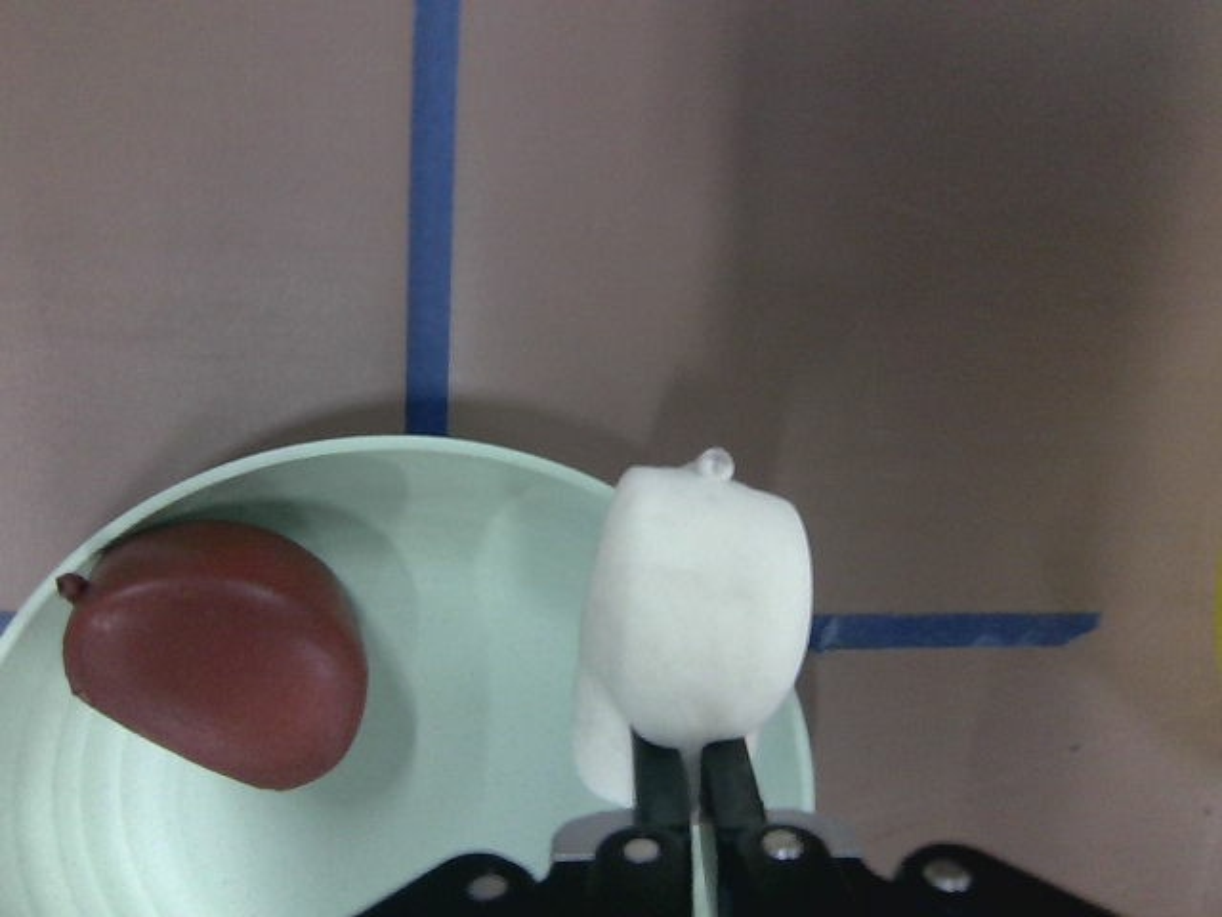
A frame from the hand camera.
[INFO] gripper opening for the white bun located at 697,612 (centimetres): 4.0
[INFO] the white bun located at 697,612 range from camera (centimetres): 15.0
